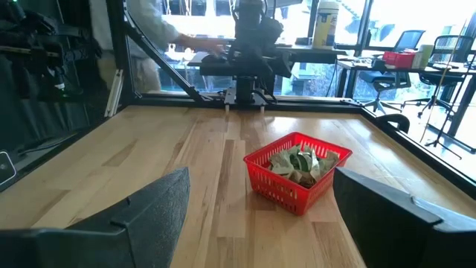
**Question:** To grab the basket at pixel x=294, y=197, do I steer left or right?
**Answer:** The basket at pixel x=294, y=197? right.

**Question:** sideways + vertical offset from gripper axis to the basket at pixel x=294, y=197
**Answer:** Shift 5.7 cm to the right and 13.2 cm down.

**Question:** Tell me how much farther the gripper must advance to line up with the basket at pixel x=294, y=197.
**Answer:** I'd say 17.1 cm.

